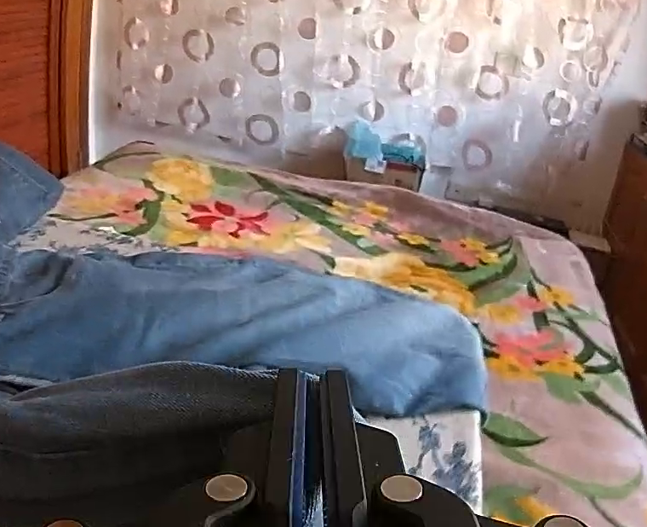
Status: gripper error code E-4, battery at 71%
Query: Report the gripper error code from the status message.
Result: E-4
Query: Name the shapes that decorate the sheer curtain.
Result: circles and rings
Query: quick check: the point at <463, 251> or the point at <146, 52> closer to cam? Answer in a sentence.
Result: I'd say the point at <463, 251>.
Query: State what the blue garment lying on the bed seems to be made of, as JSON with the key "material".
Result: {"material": "denim"}
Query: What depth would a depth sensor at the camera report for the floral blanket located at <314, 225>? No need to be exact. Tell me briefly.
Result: 1.3 m, roughly.
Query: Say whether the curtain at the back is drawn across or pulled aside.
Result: drawn across
